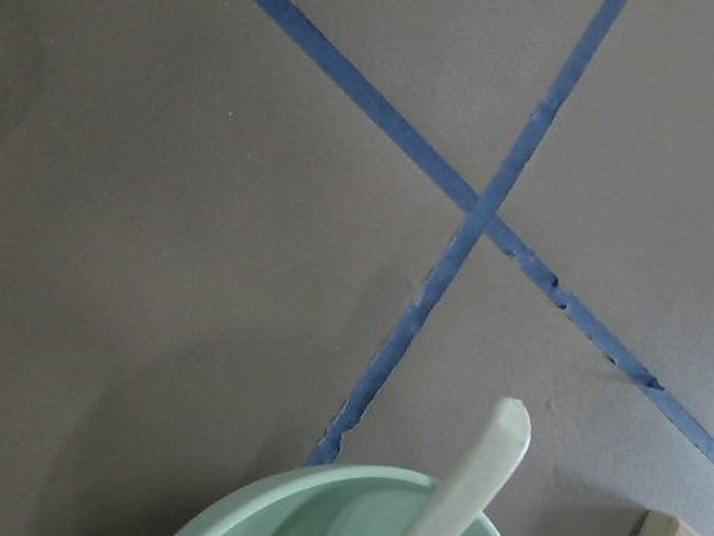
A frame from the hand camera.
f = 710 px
The image puts point [40, 201] at a depth of 21 centimeters.
Of point [538, 49] and point [275, 424], the camera is closer to point [275, 424].
In the real scene, point [691, 257] and point [40, 201] are separated by 29 centimeters, point to point.
Point [691, 257] has a depth from the camera of 34 centimeters.
Point [449, 46] sits 28 centimeters from the camera.
The estimated depth of point [383, 39] from the camera is 27 centimeters.
The camera depth at point [246, 226] is 24 centimeters.
